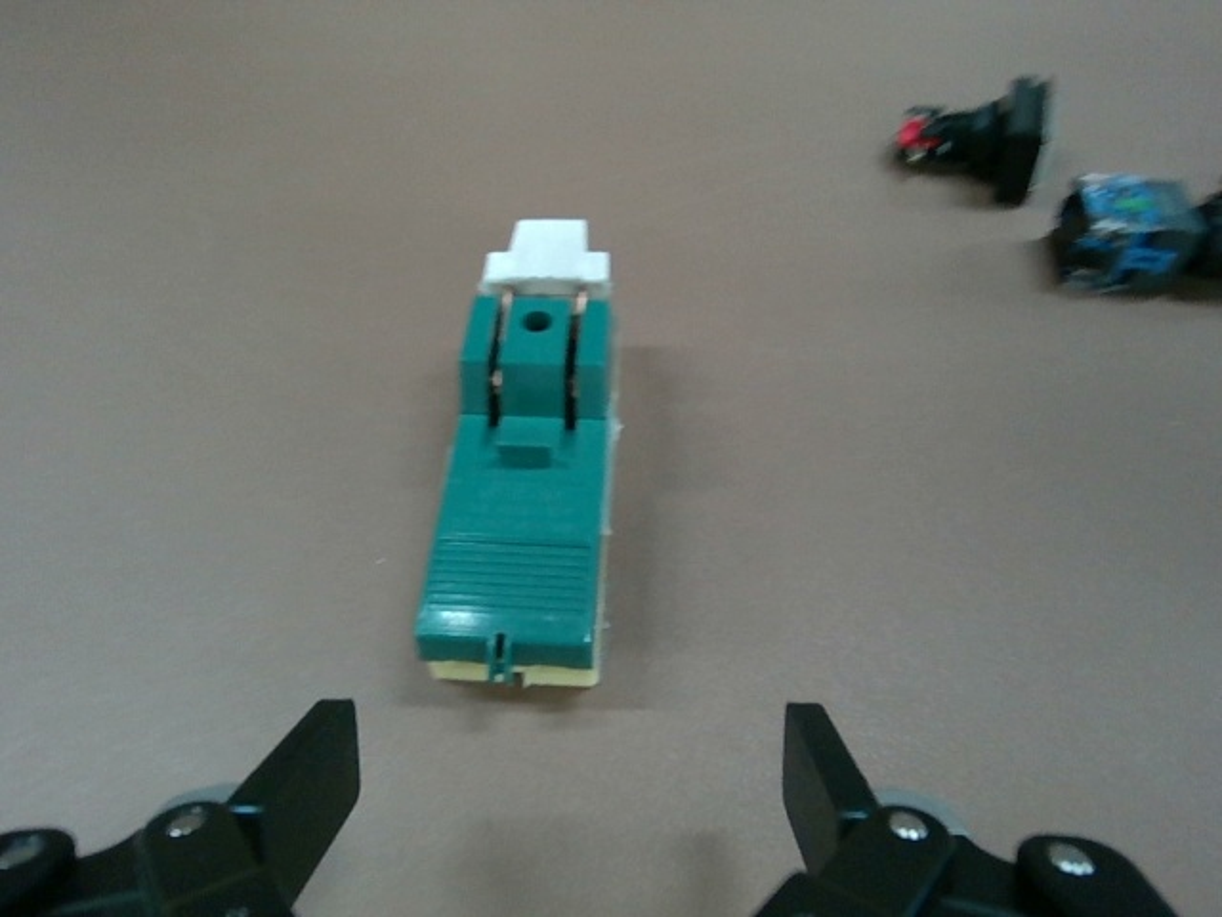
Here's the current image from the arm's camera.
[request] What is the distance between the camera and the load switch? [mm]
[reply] 194
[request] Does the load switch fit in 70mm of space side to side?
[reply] yes
